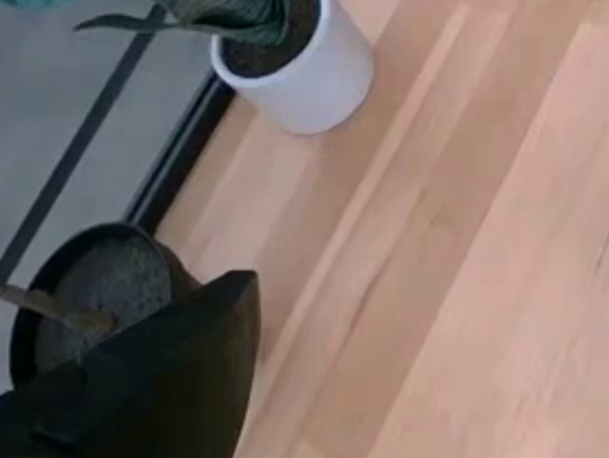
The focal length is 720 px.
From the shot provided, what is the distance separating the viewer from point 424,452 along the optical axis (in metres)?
0.40

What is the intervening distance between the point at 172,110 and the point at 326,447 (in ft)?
5.86

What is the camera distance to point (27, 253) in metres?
2.21

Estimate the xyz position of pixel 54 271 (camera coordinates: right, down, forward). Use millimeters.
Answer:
(-157, 26, 478)

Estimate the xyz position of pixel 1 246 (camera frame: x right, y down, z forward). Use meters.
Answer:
(-0.894, 0.048, 2.238)

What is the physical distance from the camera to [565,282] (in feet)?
1.29

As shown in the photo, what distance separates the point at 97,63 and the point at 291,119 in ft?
6.47

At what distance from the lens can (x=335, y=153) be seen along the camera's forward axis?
50.7cm

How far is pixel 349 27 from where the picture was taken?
1.618ft

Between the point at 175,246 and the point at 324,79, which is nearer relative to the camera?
the point at 324,79

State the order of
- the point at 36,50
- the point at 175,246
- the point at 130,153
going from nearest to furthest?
the point at 175,246, the point at 130,153, the point at 36,50

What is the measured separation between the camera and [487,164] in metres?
0.44

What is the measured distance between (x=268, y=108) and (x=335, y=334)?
6.38 inches

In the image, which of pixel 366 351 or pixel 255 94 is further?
pixel 255 94

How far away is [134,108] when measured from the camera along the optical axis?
2.20 meters

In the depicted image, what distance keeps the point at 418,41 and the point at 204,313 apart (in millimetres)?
455

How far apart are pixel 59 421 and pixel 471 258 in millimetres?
379

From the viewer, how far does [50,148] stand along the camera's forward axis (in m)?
2.29

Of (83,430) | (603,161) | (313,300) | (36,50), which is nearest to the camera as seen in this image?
(83,430)

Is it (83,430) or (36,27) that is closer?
(83,430)

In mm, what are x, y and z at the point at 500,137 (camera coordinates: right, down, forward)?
(125, -58, 446)

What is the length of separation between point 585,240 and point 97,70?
214.0cm

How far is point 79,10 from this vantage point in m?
2.47
